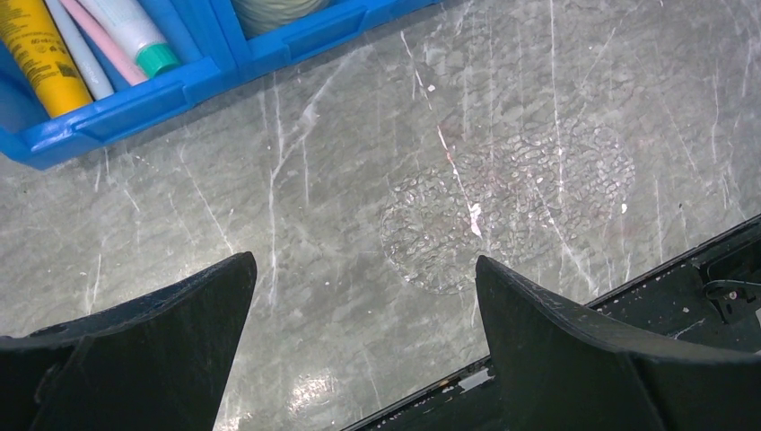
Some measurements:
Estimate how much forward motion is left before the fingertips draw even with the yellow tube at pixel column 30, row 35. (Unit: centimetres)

Approx. 18.2 centimetres

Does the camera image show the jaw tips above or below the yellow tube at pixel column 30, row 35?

Below

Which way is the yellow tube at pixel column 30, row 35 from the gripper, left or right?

Left

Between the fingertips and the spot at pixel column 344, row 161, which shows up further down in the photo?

The fingertips

